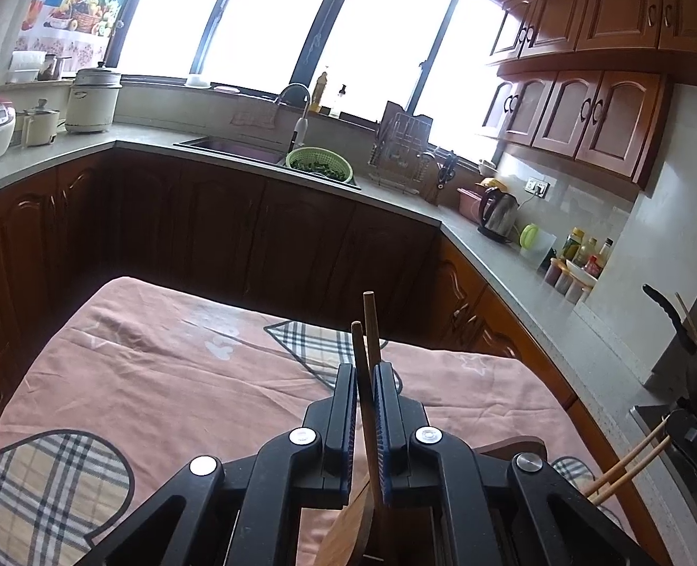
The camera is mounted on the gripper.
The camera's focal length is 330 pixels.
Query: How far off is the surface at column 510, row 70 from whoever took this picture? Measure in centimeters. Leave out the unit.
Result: 147.1
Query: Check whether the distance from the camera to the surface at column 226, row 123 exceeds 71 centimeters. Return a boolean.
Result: true
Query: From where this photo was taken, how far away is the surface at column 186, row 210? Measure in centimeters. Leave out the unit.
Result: 118.9
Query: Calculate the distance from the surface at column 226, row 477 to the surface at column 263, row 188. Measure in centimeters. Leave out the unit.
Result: 117.4
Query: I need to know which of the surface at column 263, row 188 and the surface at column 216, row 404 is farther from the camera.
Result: surface at column 263, row 188
